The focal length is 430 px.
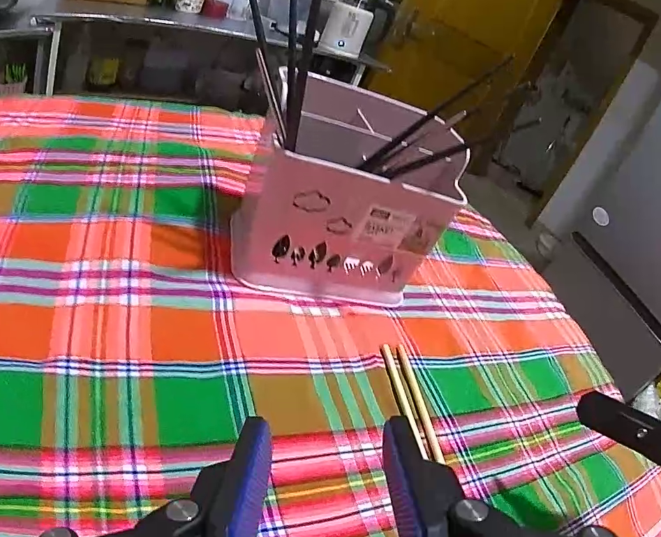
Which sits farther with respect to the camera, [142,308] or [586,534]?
[142,308]

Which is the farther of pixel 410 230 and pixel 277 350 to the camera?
pixel 410 230

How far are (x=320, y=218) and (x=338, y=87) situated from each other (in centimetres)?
11.5

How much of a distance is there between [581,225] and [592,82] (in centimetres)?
291.2

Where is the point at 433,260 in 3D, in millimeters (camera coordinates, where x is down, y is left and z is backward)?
(-10, -108, -441)

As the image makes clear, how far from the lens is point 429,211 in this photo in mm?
300

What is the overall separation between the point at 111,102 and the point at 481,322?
0.536m

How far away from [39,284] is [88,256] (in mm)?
43

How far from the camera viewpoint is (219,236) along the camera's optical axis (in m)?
0.340

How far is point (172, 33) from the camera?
1.316m

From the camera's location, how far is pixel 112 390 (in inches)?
8.06

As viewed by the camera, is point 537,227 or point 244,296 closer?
point 244,296

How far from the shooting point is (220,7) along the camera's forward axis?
131.8 centimetres

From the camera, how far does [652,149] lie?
35.78 inches

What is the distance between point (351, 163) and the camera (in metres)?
0.312

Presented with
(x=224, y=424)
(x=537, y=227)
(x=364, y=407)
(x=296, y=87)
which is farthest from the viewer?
(x=537, y=227)

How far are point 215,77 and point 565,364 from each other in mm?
1540

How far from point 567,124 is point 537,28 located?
238.3 centimetres

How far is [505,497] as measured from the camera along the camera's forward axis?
24.1cm

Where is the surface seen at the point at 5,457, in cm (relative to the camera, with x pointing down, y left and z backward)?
(8.6, 16.0, -14.9)

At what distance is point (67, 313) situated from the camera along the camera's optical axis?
228 mm

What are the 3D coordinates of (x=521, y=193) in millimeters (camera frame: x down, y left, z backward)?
(-732, -1771, -3688)

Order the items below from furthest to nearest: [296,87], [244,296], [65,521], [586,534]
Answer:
[244,296], [296,87], [65,521], [586,534]
